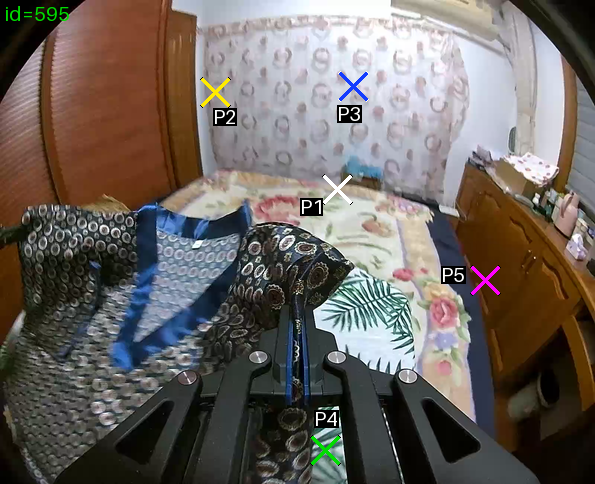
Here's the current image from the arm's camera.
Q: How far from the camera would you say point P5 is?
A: Around 112 cm
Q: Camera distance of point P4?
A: Around 16 cm
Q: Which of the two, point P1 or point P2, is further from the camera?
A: Point P2
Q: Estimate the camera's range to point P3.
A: Around 139 cm
